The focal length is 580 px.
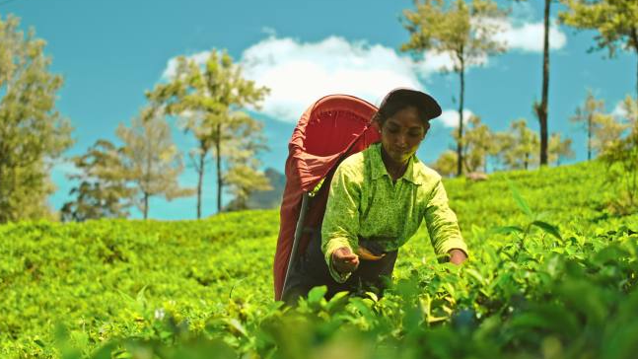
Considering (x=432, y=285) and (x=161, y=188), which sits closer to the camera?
(x=432, y=285)

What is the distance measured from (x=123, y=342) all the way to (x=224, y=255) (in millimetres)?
10232

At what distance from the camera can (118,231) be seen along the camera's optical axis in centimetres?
1337

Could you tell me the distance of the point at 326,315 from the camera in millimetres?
1561

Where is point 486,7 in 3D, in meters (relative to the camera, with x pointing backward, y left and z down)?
(-31.67, -9.11, -9.36)

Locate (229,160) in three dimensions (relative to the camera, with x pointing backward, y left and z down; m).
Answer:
(-35.38, 5.46, -1.17)

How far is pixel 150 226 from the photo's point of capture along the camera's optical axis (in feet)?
49.0

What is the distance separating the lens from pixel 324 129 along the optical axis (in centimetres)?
391

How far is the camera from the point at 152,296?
922cm

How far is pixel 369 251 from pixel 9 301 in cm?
794

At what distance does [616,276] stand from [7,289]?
10478 mm

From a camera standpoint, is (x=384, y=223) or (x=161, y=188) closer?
(x=384, y=223)

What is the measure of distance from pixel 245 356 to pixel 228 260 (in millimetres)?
9818

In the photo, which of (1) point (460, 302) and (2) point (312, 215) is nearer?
(1) point (460, 302)

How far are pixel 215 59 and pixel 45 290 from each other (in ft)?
72.7

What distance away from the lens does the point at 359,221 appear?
305cm

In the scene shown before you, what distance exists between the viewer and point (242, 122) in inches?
1189

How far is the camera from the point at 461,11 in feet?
104

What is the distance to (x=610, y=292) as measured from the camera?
118 cm

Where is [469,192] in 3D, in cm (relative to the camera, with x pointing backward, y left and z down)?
(-1642, -424, 37)

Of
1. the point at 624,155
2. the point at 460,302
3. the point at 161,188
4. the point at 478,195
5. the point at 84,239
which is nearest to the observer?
the point at 460,302

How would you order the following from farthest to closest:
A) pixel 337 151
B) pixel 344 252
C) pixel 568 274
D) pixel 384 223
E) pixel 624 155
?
pixel 624 155, pixel 337 151, pixel 384 223, pixel 344 252, pixel 568 274

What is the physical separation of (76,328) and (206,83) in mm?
24037
